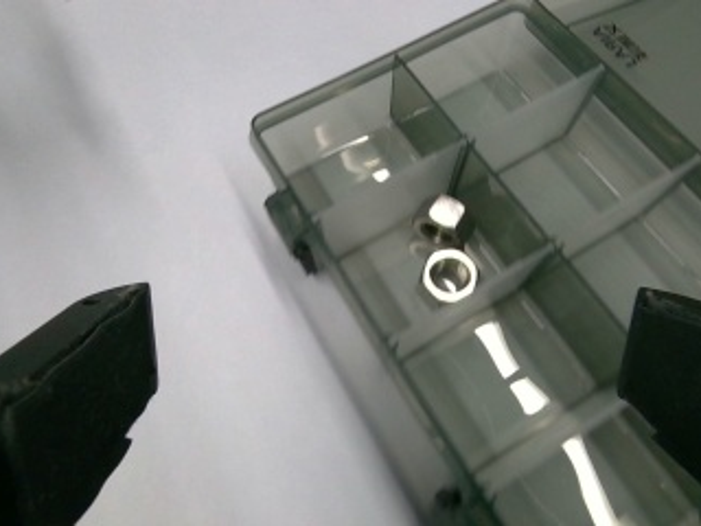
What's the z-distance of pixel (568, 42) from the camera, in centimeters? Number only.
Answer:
19.1
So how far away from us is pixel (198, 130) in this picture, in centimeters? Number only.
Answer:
22.7
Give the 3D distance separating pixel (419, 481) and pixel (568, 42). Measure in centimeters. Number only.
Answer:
17.7
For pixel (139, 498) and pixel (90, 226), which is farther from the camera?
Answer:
pixel (90, 226)
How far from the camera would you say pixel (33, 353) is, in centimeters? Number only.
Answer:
6.1
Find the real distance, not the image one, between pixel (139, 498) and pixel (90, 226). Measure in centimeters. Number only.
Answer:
11.6
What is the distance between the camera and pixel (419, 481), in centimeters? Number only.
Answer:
16.5
